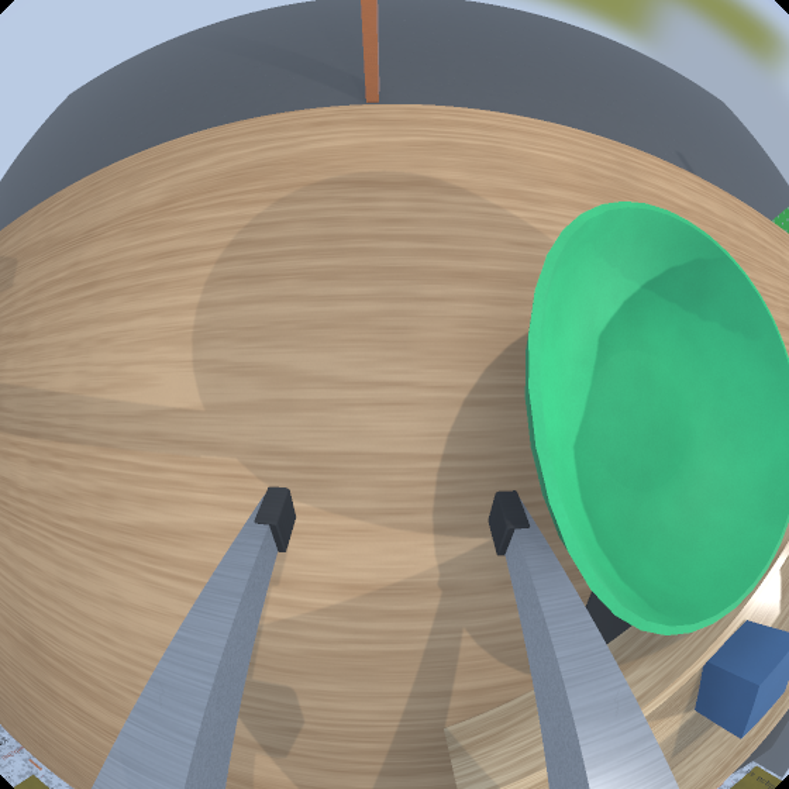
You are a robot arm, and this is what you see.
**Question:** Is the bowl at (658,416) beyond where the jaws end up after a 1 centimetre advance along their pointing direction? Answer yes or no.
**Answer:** Yes.

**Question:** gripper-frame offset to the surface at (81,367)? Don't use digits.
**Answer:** Left: seventeen centimetres, up: three centimetres, forward: five centimetres.

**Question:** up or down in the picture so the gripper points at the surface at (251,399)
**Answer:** Up.

